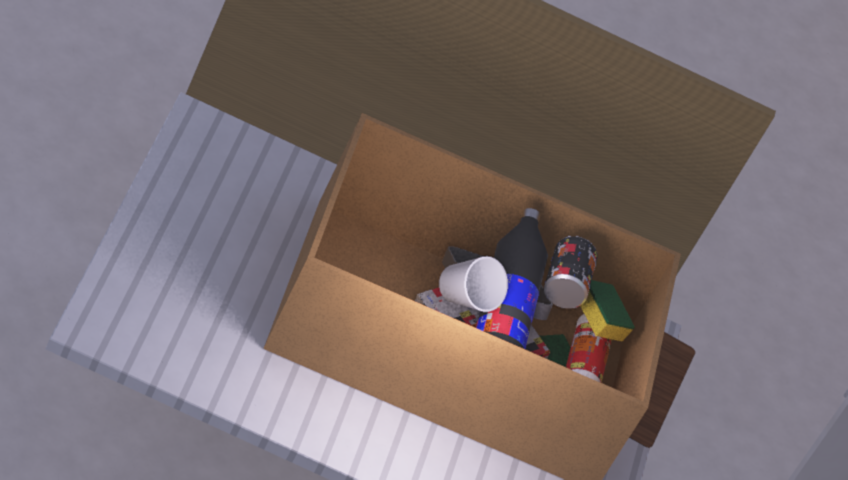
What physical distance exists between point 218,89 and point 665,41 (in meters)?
1.944

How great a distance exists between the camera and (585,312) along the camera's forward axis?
4.780 meters

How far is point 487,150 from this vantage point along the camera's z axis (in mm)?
5377

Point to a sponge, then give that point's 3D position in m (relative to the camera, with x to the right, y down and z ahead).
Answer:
(606, 312), at (0.308, 0.123, 4.753)

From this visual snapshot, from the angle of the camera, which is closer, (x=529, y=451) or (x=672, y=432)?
(x=529, y=451)

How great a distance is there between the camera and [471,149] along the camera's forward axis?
538.5 cm

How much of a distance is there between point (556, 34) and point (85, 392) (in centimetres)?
119.5

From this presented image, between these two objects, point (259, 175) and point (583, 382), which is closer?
point (583, 382)

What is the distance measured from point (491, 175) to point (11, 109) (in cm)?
159.5

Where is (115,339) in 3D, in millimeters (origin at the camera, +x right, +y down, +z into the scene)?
(-496, 160, 4522)

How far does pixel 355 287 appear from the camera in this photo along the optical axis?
14.770 ft

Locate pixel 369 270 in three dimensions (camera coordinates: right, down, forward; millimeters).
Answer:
(-94, 53, 4850)

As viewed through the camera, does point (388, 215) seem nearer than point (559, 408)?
No

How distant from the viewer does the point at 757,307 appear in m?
6.490

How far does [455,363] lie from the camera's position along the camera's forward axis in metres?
4.560

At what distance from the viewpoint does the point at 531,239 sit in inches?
184.85

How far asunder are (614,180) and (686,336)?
1.056 m

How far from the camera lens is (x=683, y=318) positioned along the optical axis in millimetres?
6366
